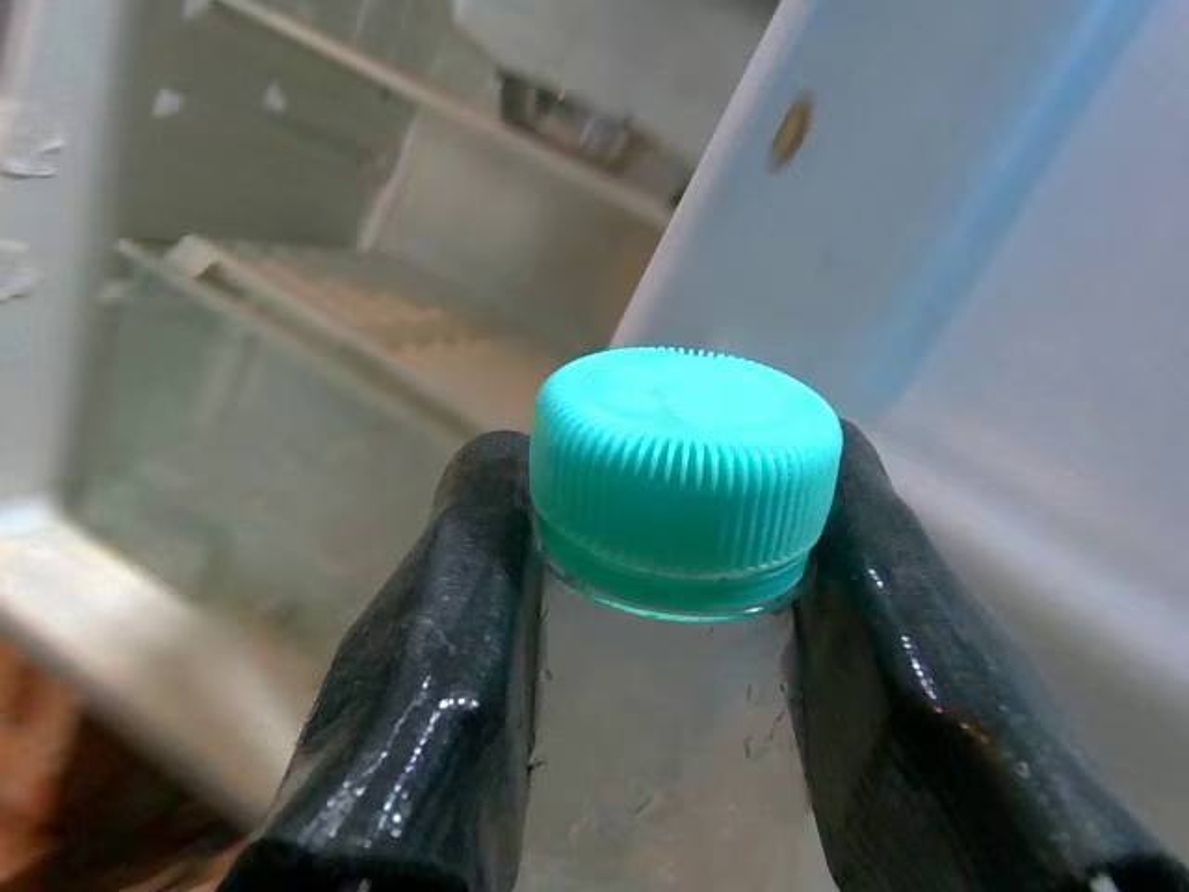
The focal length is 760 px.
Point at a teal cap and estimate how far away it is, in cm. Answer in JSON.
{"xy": [682, 476], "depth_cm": 6.3}
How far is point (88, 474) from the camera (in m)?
0.549
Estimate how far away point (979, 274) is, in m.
0.189
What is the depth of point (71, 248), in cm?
47.9
